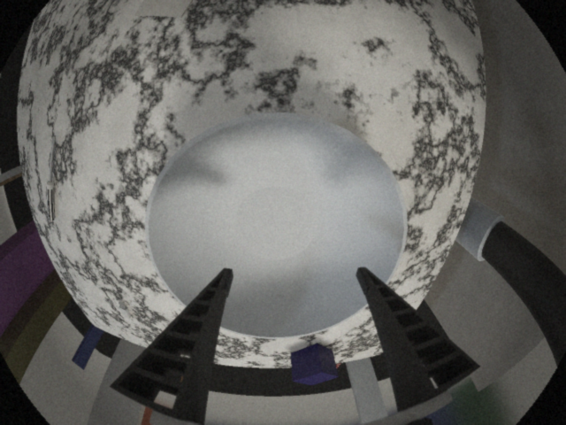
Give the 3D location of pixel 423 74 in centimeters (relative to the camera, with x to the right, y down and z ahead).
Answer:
(13.4, -13.2, 12.0)

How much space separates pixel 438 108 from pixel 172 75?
0.818 feet

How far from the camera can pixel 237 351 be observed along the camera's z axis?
285mm

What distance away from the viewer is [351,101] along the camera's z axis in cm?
13.5

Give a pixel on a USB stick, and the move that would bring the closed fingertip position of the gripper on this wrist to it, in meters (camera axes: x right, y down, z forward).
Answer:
(124, 310), offset (-0.281, 0.132, 0.118)

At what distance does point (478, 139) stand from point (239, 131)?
274 millimetres

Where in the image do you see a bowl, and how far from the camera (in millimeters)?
(276,222), 174 millimeters

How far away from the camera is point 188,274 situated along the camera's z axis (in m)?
0.151

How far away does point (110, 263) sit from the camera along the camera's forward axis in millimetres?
196

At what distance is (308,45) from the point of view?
11.5 cm

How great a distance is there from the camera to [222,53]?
0.375 feet

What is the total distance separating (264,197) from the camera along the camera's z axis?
0.537 feet

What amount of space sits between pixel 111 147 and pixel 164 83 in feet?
0.282

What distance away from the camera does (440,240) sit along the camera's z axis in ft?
0.661

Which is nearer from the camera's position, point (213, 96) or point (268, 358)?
point (213, 96)

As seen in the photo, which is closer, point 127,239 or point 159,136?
point 159,136

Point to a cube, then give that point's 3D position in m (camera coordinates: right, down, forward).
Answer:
(313,365), at (0.049, 0.245, 0.245)

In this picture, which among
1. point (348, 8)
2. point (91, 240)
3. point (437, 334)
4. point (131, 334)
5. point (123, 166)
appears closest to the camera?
point (437, 334)

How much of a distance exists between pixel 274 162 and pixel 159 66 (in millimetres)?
137

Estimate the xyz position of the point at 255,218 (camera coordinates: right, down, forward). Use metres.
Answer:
(-0.024, 0.005, 0.171)
